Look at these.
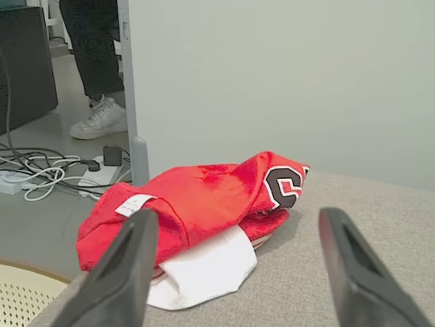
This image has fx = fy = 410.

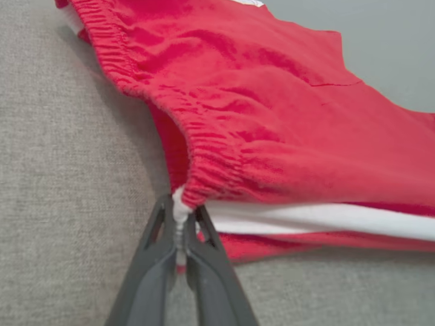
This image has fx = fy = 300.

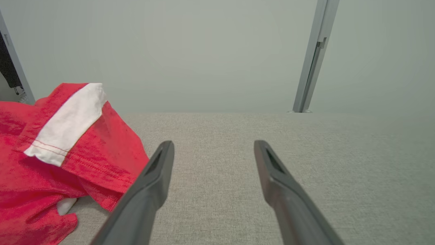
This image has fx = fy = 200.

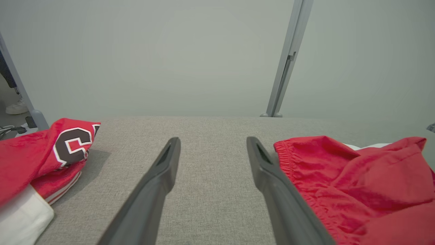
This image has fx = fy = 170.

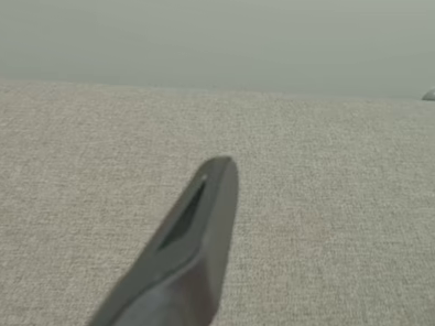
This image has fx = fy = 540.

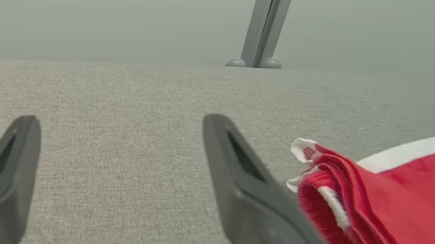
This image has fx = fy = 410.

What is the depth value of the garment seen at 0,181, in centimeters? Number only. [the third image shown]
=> 18.4
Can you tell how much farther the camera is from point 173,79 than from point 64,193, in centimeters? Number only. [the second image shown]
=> 5.8
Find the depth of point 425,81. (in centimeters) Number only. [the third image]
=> 73.4
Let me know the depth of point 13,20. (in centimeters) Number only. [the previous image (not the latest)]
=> 68.7
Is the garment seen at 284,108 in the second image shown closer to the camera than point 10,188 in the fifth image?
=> Yes.
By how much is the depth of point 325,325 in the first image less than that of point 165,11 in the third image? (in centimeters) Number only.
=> 32.3
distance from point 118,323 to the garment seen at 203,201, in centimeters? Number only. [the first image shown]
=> 27.8
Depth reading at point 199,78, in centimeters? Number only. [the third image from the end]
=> 64.4
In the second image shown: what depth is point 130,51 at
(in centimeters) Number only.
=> 17.9
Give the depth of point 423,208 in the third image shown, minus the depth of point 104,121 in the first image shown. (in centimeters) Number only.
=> -149.9
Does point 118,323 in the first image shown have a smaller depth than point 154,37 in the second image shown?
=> Yes.
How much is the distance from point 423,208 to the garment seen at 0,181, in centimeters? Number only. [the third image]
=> 45.9
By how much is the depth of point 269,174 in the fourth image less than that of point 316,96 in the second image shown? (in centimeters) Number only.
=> 13.9
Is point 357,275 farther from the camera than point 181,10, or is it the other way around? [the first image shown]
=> point 181,10
